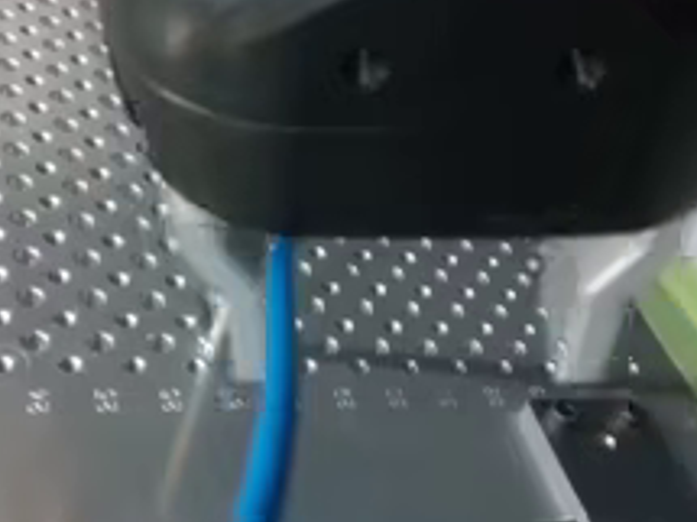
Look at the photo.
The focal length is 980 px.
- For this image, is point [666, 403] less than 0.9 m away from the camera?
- Yes.
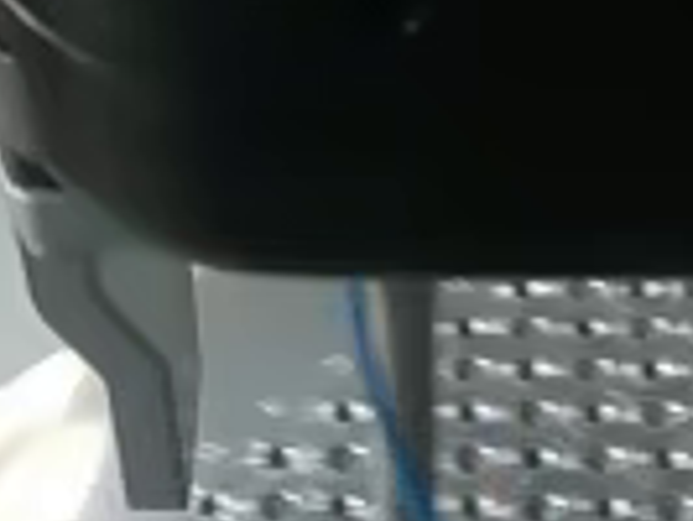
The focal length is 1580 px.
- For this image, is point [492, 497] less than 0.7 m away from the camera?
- Yes.
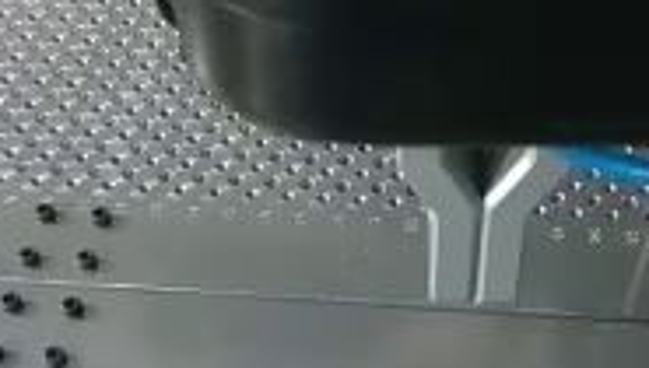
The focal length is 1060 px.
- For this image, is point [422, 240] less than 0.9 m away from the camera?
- Yes.
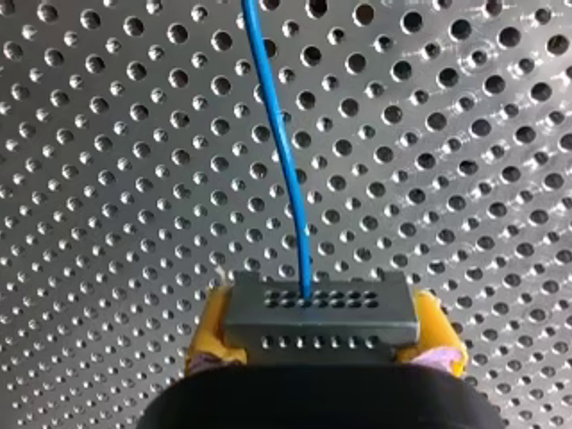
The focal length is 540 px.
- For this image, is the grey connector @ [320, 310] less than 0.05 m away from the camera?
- No.
